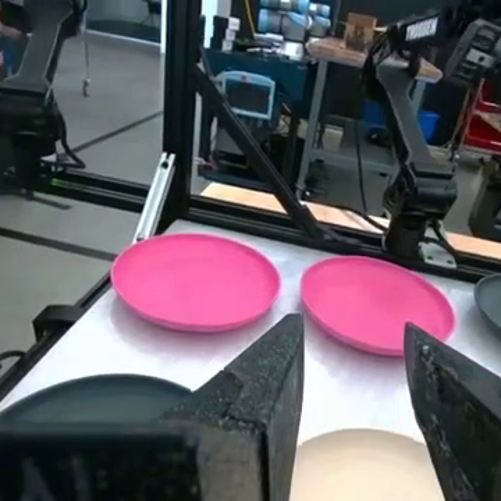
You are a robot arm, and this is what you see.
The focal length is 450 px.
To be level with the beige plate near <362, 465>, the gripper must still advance 7.2 in.
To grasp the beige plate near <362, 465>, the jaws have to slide right.
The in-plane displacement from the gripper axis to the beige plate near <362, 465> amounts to 1.4 in to the right and 9.1 in down.
